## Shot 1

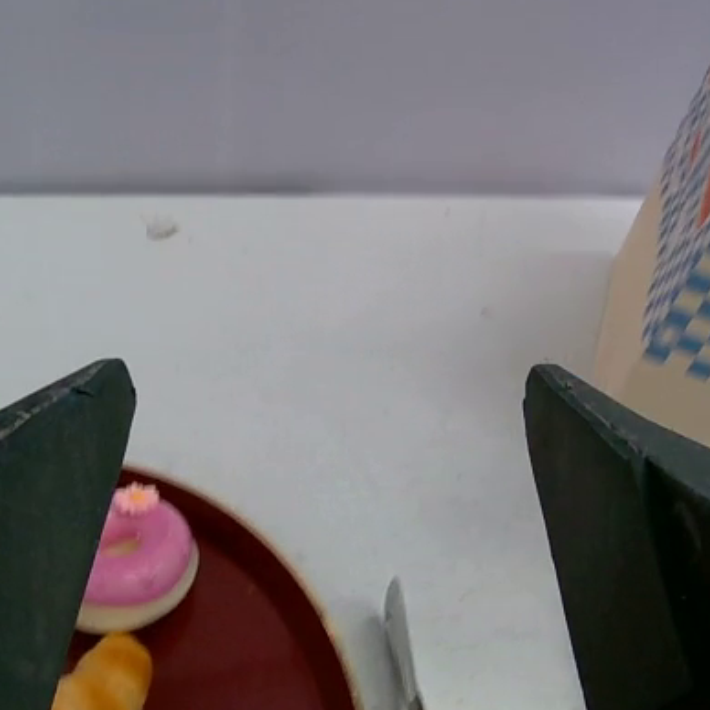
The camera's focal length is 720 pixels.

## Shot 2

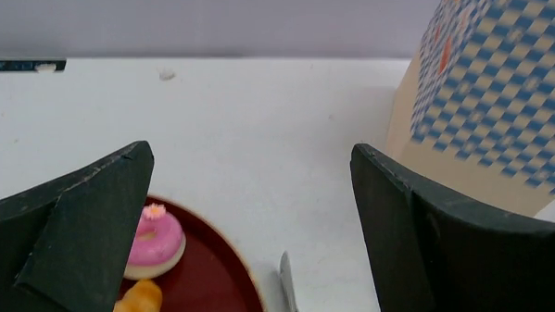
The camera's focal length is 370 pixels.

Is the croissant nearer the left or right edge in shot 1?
left
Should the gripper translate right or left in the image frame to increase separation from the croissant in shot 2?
right
